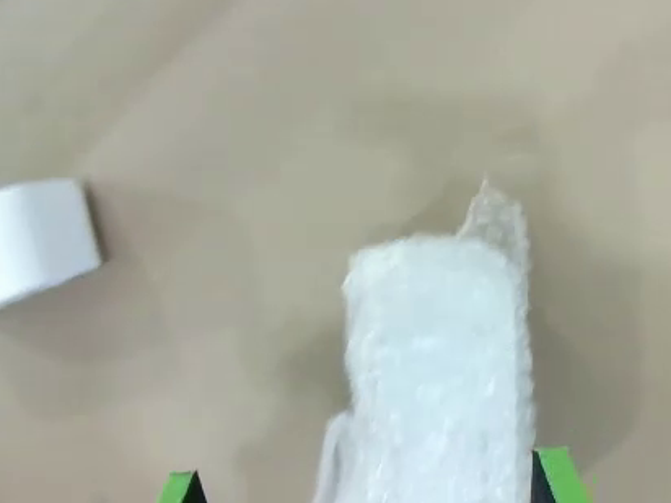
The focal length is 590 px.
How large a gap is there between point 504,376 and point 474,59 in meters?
0.140

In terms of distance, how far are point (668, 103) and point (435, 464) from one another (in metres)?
0.183

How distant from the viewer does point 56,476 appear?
0.343 meters

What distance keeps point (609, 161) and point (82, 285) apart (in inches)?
10.95

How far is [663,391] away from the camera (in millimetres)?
242

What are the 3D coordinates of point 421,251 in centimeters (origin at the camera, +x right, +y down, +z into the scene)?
(2.8, 0.0, 19.6)

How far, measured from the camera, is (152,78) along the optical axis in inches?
11.21

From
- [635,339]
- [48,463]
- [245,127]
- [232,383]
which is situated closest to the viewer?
[635,339]

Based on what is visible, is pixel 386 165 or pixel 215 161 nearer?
pixel 386 165

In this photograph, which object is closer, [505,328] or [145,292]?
[505,328]

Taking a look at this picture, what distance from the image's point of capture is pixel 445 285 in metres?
0.187

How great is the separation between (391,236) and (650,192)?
11.9 cm

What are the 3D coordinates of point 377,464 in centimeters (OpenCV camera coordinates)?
(1.4, 7.4, 19.6)

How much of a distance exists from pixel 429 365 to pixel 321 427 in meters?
0.121

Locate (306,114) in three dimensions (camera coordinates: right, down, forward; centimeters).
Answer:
(-1.3, -6.3, 26.8)

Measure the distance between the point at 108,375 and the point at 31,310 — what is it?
6.6 cm

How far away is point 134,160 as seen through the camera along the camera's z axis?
0.294 metres

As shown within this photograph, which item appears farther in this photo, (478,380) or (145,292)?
(145,292)

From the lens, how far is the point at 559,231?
24.6 cm

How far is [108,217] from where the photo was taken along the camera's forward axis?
0.992 ft

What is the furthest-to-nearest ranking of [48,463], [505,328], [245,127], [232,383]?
[48,463] > [232,383] > [245,127] > [505,328]

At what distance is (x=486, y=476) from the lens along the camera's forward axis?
185 mm

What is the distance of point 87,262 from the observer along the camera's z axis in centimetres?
28.0
